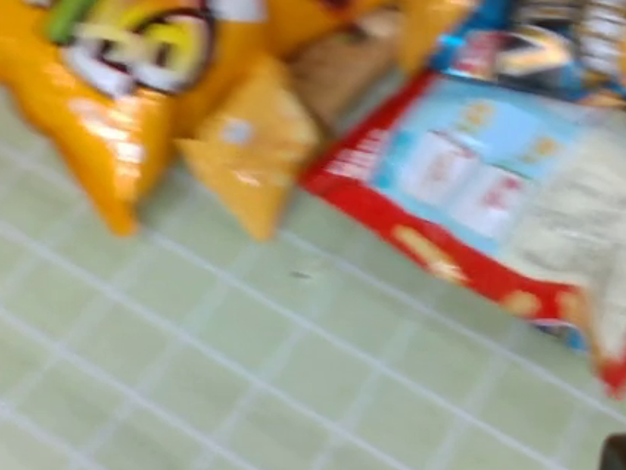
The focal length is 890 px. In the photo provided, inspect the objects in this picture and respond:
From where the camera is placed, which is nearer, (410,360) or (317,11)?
(410,360)

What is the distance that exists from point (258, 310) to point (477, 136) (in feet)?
0.473

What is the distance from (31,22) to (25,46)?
1.3cm

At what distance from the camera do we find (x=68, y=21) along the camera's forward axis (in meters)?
0.470

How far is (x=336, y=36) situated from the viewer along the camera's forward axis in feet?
1.765

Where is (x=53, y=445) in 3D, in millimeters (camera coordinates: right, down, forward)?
(-122, 99, 420)

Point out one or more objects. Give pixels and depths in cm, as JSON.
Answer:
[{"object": "red-and-white bag", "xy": [544, 207], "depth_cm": 43.6}]

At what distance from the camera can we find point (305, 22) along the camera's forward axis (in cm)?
51.2

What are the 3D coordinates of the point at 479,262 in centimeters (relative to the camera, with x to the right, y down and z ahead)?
(8.1, 1.4, 43.3)

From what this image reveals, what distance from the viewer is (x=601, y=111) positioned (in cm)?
45.2

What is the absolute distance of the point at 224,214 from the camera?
0.495 meters

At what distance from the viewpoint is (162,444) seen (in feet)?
1.387

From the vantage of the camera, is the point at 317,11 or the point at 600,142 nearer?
the point at 600,142

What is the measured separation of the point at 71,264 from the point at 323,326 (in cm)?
13.7

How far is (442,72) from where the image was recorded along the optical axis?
0.478 metres

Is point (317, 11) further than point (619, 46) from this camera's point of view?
Yes

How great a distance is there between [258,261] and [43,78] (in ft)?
0.484

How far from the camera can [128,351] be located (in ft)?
1.469
